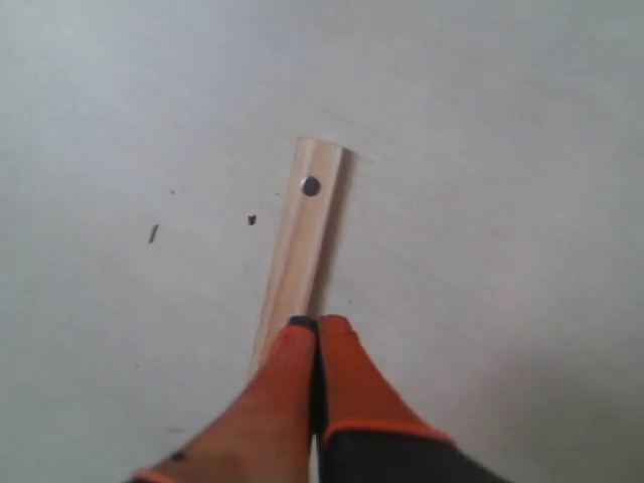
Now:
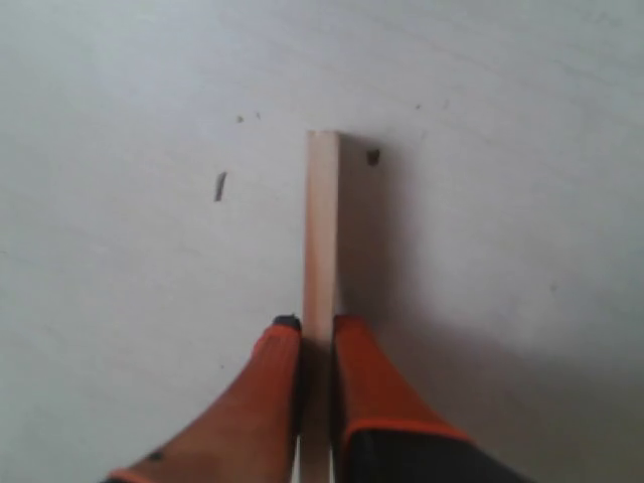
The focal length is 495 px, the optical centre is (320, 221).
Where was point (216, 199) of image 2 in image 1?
[150, 241]
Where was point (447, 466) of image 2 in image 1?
on the gripper
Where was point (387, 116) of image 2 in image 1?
[258, 197]
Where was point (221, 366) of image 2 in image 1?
[136, 359]
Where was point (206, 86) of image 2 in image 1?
[154, 172]
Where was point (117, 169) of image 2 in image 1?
[85, 218]
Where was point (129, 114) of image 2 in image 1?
[101, 184]
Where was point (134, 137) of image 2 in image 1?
[101, 198]
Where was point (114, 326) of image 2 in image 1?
[59, 330]
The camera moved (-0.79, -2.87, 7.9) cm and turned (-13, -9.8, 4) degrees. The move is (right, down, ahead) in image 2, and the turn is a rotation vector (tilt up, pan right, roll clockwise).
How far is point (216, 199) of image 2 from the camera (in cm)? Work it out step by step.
Match in image 1: (150, 241)
Lens distortion: small
With the camera's turn undone = (150, 241) rotated by (13, 9.8, -4) degrees = (237, 138)
Parallax in y = 138 - 199 = -61 px
Pixels from centre = 138 - 221 = -83 px
Depth = (focal length * move down - pixels from centre * move ahead) / parallax = (495 * (-2.87) - (-83) * 7.9) / (-61) = (-1420.65 - (-655.7)) / (-61) = -764.95 / (-61) = 12.5 cm
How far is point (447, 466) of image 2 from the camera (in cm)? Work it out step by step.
Match in image 1: it moves with the camera, so can't triangulate
Estimated depth ~ 6.3 cm
